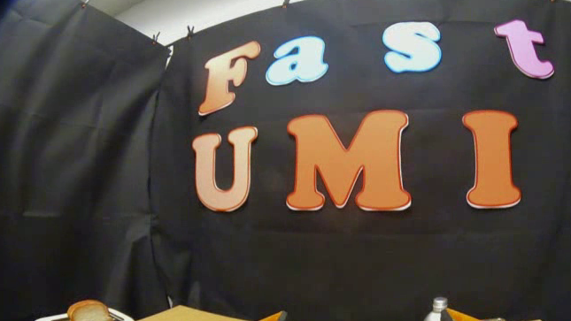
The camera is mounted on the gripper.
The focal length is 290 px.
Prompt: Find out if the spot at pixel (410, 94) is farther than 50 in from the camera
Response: no

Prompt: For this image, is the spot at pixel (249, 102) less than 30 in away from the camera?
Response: no

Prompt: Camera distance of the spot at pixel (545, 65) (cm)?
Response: The spot at pixel (545, 65) sits about 65.0 cm away.

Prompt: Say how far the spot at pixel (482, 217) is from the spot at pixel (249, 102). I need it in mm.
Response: Roughly 887 mm in a straight line.

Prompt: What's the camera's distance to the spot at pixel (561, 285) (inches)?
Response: It's 18.9 in away.

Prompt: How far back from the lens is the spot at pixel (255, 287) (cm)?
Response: Roughly 91.0 cm from the viewpoint.

